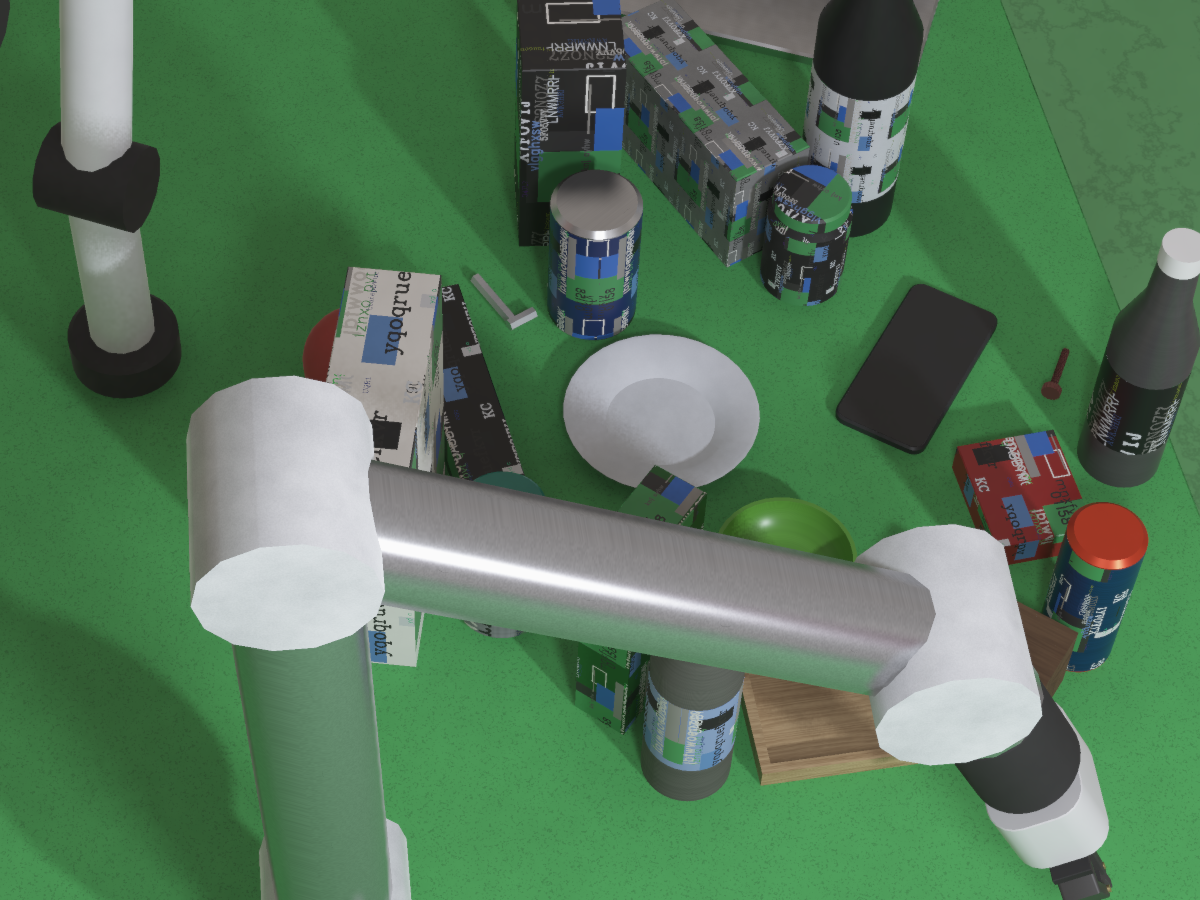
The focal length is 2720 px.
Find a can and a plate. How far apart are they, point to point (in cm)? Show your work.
Can: at (594, 254), depth ≈ 192.5 cm
Plate: at (661, 410), depth ≈ 196.8 cm
Gap in the image plane ≈ 12.0 cm
Depth gap = 196.8 − 192.5 = 4.3 cm
Straight-line distance = √(gap in the image plane² + depth gap²) = √(12.0² + 4.3²) = 12.7 cm
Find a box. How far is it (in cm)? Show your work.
Position in the image: (1019, 492)
Opposite edges: (1000, 439), (1045, 557)
Size in pixels = √((1045 − 1000)² + (557 − 439)²) = 126 px
Actual size ≈ 9.3 cm
Depth = focal length × actual size ÷ size in pixels = 2720 × 9.3 ÷ 126 = 200.8 cm
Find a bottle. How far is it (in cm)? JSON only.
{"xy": [1145, 370], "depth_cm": 184.0}
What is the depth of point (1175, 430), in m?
3.035
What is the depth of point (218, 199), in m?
2.077
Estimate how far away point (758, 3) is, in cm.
220.7
